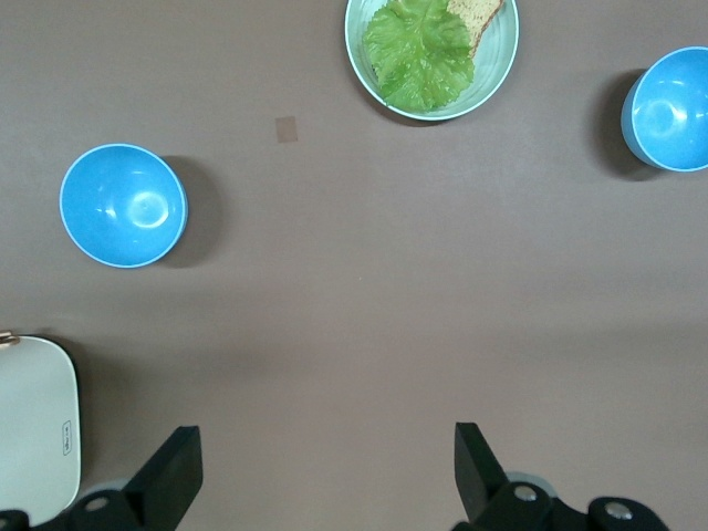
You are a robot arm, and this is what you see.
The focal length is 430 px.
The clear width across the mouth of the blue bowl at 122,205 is 12.4 cm.
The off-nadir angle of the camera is 7 deg.
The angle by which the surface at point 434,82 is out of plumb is 87 deg.
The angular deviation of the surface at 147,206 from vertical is 86 deg.
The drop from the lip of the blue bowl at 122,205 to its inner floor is 4.3 cm.
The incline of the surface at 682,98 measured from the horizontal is 19 deg.
